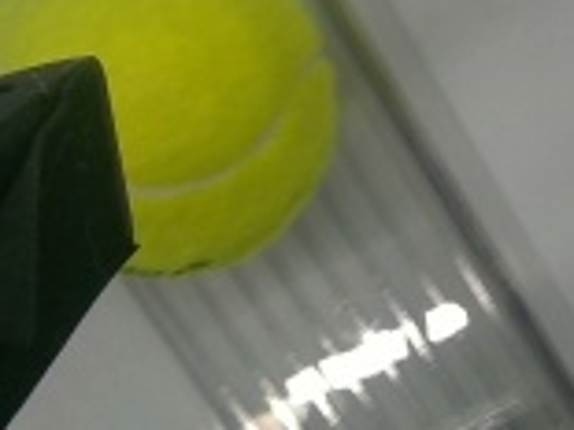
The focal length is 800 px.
> Which of these is closer to the viewer: point 116,346 or point 198,83?
point 198,83
> Depth check: which is nearer the camera, point 335,339 or point 194,27?
point 194,27
> Where along the depth axis is point 353,239, counting from the camera?
0.202 meters
> Estimate the real-world distance between point 353,239 and point 194,27.
0.084 meters
> Check the photo: how much farther is point 209,376 than point 216,61?
0.087 meters
> how far is it point 216,61 to point 209,376
0.109 meters
> Can you estimate how far point 116,346 is from point 335,339?
0.055 meters
